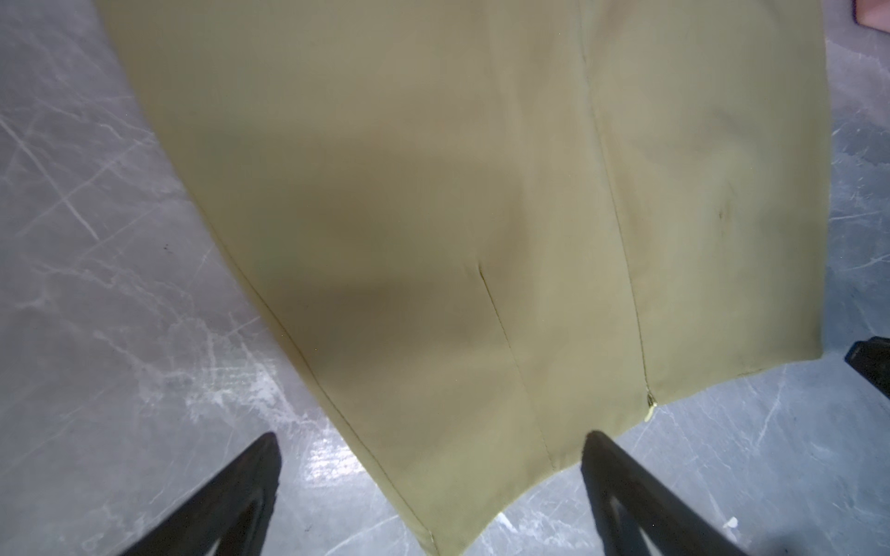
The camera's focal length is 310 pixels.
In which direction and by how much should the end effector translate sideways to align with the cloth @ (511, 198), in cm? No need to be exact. right 4
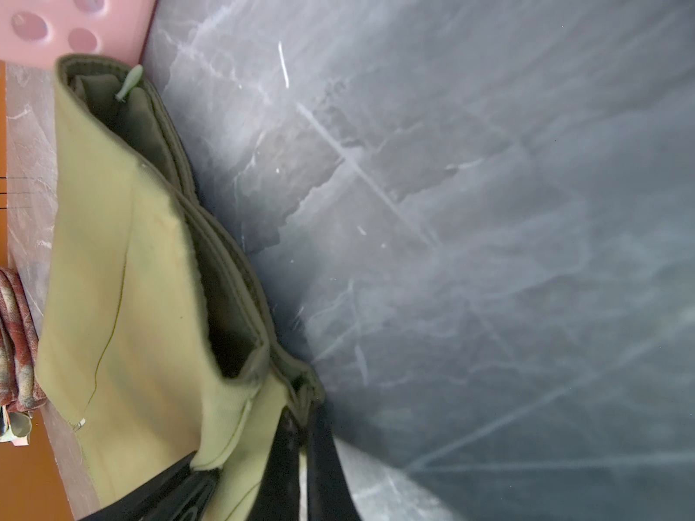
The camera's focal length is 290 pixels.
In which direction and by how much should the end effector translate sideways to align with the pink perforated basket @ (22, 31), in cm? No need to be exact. left 9
